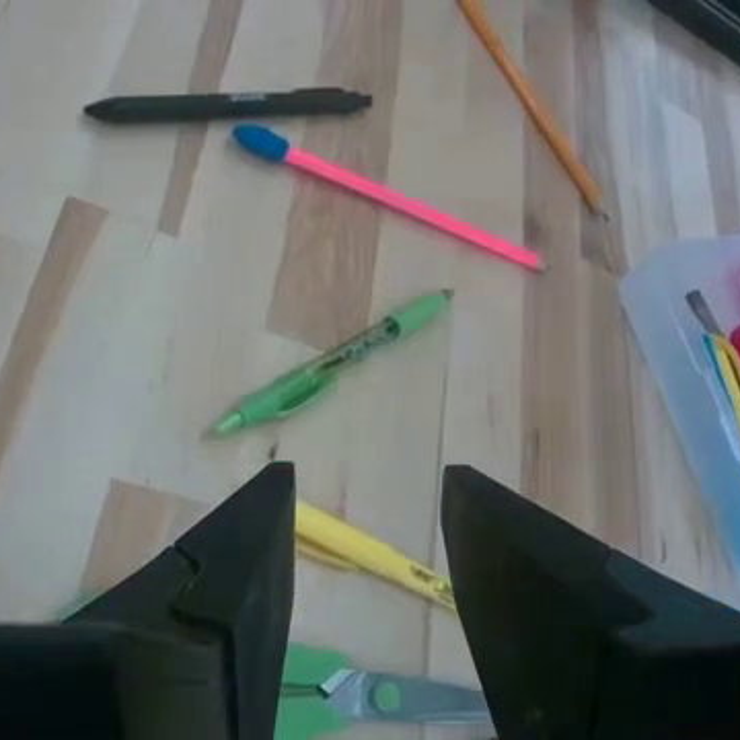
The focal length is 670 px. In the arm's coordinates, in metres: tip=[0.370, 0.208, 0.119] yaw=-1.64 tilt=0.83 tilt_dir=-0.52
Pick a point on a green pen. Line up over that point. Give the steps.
Green pen: pixel (286, 397)
Where the gripper would land: (162, 559)
Offset right in the image ≈ 0.041 m
Offset up in the image ≈ 0.061 m
Image right, in the arm's axes = (cos(yaw), sin(yaw)) = (cos(-1.64), sin(-1.64)) = (-0.069, -0.998)
Image up, in the arm's axes = (-sin(yaw), cos(yaw)) = (0.998, -0.069)
Move = offset right · image right + offset up · image up = 0.041 · (-0.069, -0.998) + 0.061 · (0.998, -0.069) = (0.058, -0.045) m
New position = tip + move = (0.370, 0.208) + (0.058, -0.045) = (0.428, 0.163) m
Distance to move = √(0.058² + (-0.045)²) = 0.073 m
Lined up already (within 0.02 m)? 0.073 ≥ 0.02, so no
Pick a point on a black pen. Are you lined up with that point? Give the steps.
Black pen: pixel (317, 101)
Where the gripper would land: (162, 559)
Offset right in the image ≈ 0.055 m
Offset up in the image ≈ 0.213 m
Image right, in the arm's axes = (cos(yaw), sin(yaw)) = (cos(-1.64), sin(-1.64)) = (-0.069, -0.998)
Image up, in the arm's axes = (-sin(yaw), cos(yaw)) = (0.998, -0.069)
Move = offset right · image right + offset up · image up = 0.055 · (-0.069, -0.998) + 0.213 · (0.998, -0.069) = (0.209, -0.070) m
New position = tip + move = (0.370, 0.208) + (0.209, -0.070) = (0.579, 0.138) m
Distance to move = √(0.209² + (-0.070)²) = 0.220 m
Lined up (within 0.02 m)? 0.220 ≥ 0.02, so no
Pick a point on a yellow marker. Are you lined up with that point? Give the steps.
Yellow marker: pixel (336, 543)
Where the gripper would land: (162, 559)
Offset right in the image ≈ 0.062 m
Offset up in the image ≈ 0.008 m
Image right, in the arm's axes = (cos(yaw), sin(yaw)) = (cos(-1.64), sin(-1.64)) = (-0.069, -0.998)
Image up, in the arm's axes = (-sin(yaw), cos(yaw)) = (0.998, -0.069)
Move = offset right · image right + offset up · image up = 0.062 · (-0.069, -0.998) + 0.008 · (0.998, -0.069) = (0.004, -0.062) m
New position = tip + move = (0.370, 0.208) + (0.004, -0.062) = (0.374, 0.146) m
Distance to move = √(0.004² + (-0.062)²) = 0.062 m
Lined up (within 0.02 m)? 0.062 ≥ 0.02, so no
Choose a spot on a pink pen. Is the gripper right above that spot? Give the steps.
Pink pen: pixel (262, 142)
Where the gripper would land: (162, 559)
Offset right in the image ≈ 0.028 m
Offset up in the image ≈ 0.177 m
Image right, in the arm's axes = (cos(yaw), sin(yaw)) = (cos(-1.64), sin(-1.64)) = (-0.069, -0.998)
Image up, in the arm's axes = (-sin(yaw), cos(yaw)) = (0.998, -0.069)
Move = offset right · image right + offset up · image up = 0.028 · (-0.069, -0.998) + 0.177 · (0.998, -0.069) = (0.175, -0.040) m
New position = tip + move = (0.370, 0.208) + (0.175, -0.040) = (0.545, 0.168) m
Distance to move = √(0.175² + (-0.040)²) = 0.180 m
Lined up (within 0.02 m)? 0.180 ≥ 0.02, so no
